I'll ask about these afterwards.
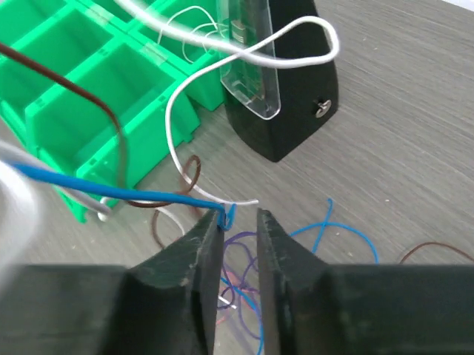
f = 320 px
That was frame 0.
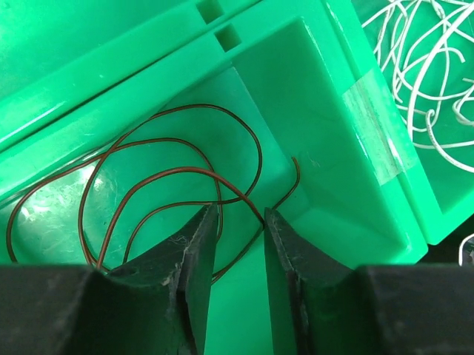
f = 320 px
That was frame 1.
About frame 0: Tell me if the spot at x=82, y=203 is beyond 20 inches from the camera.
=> no
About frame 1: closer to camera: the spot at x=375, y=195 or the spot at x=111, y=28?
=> the spot at x=375, y=195
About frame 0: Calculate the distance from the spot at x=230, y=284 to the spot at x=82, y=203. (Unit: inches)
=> about 6.6 inches
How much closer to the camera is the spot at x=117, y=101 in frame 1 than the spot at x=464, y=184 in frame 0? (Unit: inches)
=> 7.9 inches
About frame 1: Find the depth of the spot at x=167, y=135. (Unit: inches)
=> about 6.7 inches
